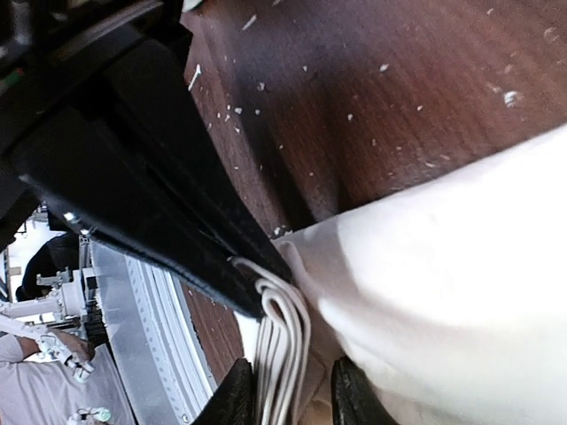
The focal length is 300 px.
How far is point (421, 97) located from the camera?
7.7 centimetres

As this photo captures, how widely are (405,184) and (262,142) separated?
69 mm

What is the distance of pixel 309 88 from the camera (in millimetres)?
108

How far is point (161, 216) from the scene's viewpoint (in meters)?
0.067

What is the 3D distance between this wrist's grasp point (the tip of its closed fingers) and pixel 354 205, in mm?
60

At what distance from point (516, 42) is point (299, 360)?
0.110m

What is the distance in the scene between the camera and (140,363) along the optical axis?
0.348 meters

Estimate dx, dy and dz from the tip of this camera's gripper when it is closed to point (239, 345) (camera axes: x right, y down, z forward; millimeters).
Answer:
(-29, 21, 65)

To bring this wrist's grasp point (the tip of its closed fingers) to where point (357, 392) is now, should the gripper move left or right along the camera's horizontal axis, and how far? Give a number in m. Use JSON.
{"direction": "right", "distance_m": 0.017}

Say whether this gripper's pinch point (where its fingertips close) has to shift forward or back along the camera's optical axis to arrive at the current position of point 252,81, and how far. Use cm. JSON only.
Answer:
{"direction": "forward", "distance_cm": 4.2}

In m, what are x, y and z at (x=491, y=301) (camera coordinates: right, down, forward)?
(0.051, 0.023, 0.061)

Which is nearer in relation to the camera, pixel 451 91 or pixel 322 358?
pixel 451 91

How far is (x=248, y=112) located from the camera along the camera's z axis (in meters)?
0.137

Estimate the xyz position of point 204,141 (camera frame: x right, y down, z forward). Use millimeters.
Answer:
(-22, -18, 75)

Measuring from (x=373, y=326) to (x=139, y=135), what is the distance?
83 mm

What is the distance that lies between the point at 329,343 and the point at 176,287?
0.160 meters

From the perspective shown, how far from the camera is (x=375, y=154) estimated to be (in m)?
0.091

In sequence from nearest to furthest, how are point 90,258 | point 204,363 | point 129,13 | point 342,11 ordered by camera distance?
point 129,13
point 342,11
point 204,363
point 90,258

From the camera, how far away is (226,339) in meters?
0.167

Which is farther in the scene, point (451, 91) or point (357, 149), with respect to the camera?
point (357, 149)

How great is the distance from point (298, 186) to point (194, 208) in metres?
0.049

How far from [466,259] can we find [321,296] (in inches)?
1.85

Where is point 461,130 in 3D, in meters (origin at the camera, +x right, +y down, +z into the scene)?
(0.047, -0.022, 0.070)

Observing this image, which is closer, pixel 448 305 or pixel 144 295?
pixel 448 305

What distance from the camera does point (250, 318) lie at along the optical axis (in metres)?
0.092

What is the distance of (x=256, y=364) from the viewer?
0.091 metres

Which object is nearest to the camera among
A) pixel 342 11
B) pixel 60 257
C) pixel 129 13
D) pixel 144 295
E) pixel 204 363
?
pixel 129 13
